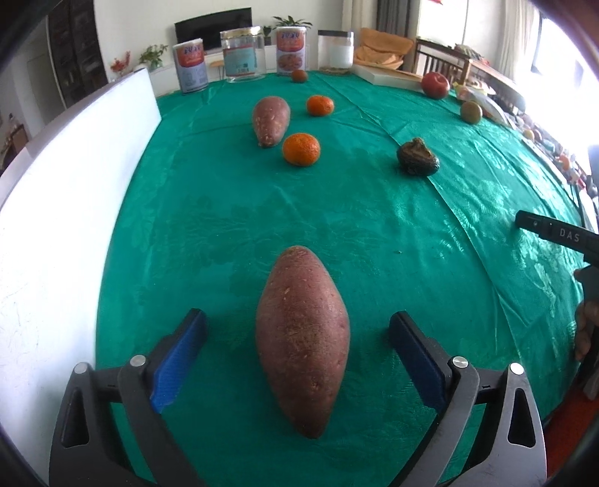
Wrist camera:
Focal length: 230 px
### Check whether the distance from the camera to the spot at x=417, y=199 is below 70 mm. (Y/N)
N.

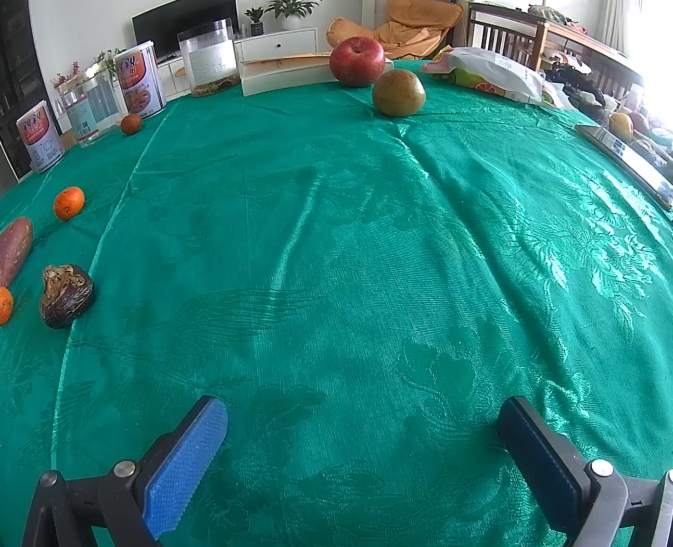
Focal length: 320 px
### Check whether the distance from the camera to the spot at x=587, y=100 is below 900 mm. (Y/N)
Y.

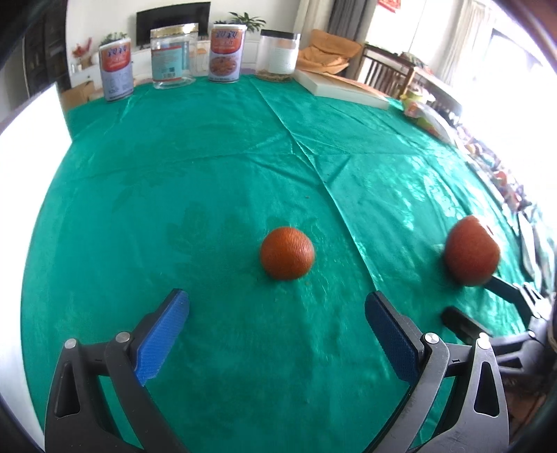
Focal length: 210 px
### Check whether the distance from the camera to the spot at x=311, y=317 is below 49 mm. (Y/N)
N.

